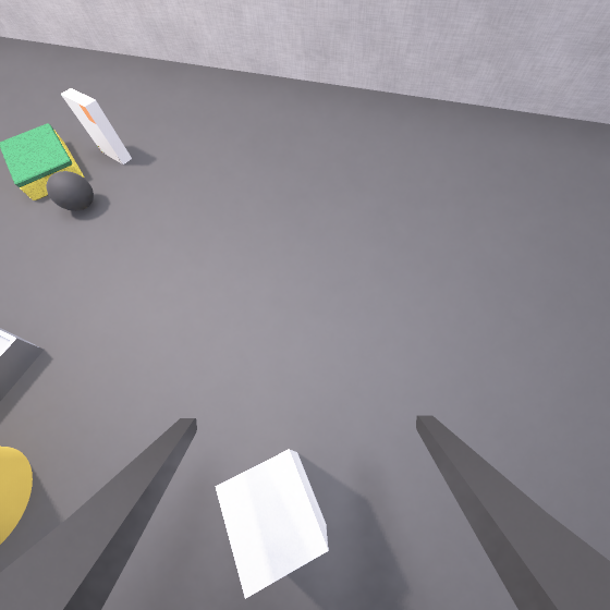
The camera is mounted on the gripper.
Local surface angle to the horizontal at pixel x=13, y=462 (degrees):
89 deg
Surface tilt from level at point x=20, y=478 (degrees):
89 deg
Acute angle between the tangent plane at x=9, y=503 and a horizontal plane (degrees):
89 deg
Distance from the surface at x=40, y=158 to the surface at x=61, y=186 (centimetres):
8.2 centimeters
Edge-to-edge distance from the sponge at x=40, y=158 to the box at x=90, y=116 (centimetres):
3.3 centimeters
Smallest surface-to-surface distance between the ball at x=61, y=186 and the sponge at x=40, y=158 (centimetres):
2.3 centimeters
